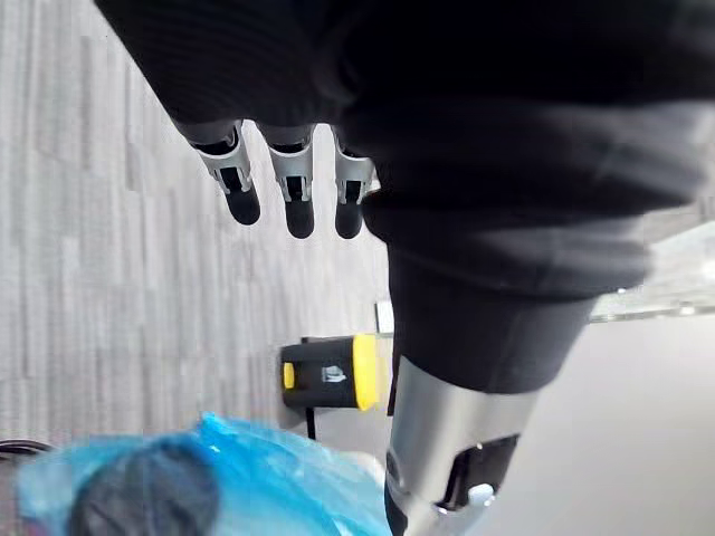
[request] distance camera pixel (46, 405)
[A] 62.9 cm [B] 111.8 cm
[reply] A
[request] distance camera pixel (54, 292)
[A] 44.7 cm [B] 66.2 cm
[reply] B
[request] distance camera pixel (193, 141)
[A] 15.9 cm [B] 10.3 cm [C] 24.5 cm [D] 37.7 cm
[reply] B
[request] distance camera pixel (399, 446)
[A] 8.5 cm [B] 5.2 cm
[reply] A
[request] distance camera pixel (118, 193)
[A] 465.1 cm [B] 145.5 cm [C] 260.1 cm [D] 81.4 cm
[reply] D
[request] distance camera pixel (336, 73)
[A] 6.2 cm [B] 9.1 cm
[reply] A
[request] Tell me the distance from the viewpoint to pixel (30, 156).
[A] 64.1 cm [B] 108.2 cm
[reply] A
